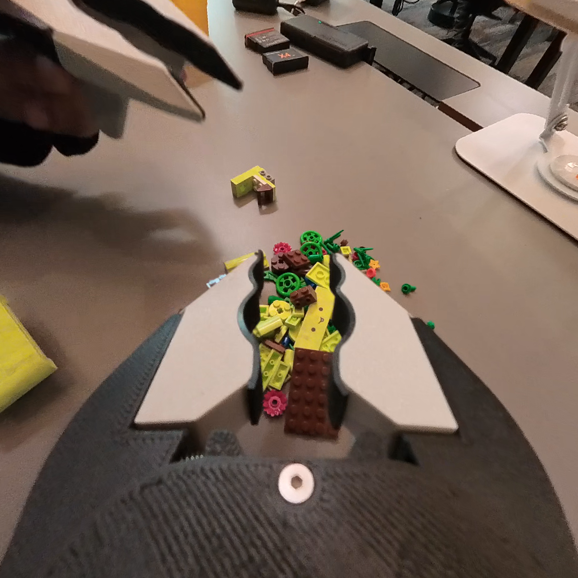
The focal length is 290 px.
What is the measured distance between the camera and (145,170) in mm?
282

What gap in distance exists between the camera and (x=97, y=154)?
29.0 cm

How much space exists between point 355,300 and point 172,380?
0.060m

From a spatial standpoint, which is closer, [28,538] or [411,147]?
[28,538]

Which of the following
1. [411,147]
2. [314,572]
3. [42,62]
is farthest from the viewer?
[411,147]

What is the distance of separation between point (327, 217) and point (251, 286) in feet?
0.584

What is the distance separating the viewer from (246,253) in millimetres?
240

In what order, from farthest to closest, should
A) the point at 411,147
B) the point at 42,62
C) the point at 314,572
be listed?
1. the point at 411,147
2. the point at 42,62
3. the point at 314,572

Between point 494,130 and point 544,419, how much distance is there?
33.1cm

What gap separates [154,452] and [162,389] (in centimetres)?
1.5

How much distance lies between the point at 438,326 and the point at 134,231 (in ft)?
0.827

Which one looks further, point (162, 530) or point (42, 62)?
point (42, 62)

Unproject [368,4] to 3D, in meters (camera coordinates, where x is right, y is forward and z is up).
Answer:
(0.156, 0.547, 0.555)

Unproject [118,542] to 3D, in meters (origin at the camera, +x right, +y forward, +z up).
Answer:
(-0.025, 0.045, -0.037)

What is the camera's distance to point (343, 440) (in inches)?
6.89

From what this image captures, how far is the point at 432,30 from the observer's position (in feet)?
7.271

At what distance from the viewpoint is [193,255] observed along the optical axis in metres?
0.236

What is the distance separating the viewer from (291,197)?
275mm

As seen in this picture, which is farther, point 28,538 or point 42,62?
point 42,62

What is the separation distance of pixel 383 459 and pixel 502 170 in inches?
14.32

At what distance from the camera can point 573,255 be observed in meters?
0.254

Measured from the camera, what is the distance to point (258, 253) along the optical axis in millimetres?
142

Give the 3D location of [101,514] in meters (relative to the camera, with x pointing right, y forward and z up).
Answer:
(-0.030, 0.048, -0.036)
